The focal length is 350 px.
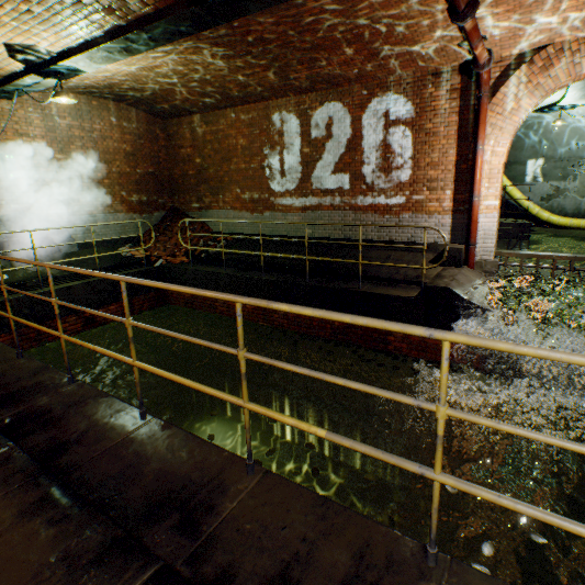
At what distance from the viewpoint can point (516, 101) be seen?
21.5 feet

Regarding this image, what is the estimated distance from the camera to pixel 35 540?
2079 mm

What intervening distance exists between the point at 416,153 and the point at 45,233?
9.73 m

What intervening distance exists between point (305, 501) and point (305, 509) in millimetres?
64

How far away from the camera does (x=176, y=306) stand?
1043cm

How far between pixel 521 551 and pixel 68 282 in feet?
35.5

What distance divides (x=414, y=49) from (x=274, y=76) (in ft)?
10.8

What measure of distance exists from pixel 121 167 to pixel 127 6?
7168 millimetres

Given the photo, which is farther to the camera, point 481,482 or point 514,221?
point 514,221

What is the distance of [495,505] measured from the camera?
662 centimetres

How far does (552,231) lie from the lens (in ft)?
45.8

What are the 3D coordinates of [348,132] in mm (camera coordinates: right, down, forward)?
(1426, -4066, 8594)

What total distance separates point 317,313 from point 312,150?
8.37 metres

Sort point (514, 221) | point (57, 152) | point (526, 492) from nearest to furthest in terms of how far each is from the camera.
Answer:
point (526, 492), point (57, 152), point (514, 221)

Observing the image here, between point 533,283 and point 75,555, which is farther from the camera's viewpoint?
point 533,283

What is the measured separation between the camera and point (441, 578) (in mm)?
1847

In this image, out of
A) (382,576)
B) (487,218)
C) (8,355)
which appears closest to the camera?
(382,576)

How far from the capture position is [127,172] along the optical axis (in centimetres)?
1139

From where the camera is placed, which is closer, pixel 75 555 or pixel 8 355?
pixel 75 555

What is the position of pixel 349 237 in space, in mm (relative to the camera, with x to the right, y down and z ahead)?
(1554, -1502, 9315)

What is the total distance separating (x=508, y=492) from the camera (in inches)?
260

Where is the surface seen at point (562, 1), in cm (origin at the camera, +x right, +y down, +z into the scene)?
(417, -449, 496)

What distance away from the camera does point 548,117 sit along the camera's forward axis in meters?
12.5
